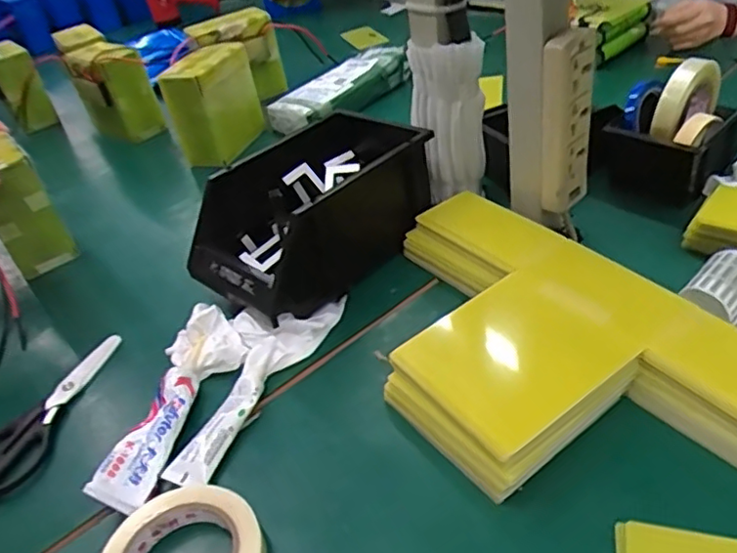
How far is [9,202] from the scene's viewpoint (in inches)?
27.75

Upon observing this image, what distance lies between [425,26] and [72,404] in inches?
19.44

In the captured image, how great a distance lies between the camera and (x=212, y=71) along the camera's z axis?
88.0 cm

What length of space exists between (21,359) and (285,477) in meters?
0.35

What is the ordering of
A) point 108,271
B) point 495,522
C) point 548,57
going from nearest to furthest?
point 495,522, point 548,57, point 108,271

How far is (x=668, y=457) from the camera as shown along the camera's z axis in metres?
0.46

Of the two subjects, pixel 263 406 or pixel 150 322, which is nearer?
pixel 263 406

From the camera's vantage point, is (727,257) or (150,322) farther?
(150,322)

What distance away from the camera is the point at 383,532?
1.482 feet

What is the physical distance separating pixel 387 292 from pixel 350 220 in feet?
0.28

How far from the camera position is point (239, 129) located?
0.98 metres

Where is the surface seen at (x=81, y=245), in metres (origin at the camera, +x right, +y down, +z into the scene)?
(-0.373, -0.040, 0.815)

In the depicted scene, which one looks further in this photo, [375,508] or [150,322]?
[150,322]

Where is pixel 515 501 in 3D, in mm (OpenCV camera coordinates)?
(107, 164, 456)

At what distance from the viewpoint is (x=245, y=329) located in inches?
24.12

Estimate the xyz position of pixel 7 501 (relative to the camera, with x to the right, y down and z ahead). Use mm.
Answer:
(-291, 182, 506)

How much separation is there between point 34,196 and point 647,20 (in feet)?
3.16

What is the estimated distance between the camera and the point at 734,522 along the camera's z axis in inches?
16.29

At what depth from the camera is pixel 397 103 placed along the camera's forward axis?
1.09 m

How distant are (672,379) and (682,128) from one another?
1.025 ft

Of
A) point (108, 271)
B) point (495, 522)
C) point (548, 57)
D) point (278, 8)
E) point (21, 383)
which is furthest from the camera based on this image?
point (278, 8)

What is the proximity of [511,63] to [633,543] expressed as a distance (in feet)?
1.36

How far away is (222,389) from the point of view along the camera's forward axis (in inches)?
22.20
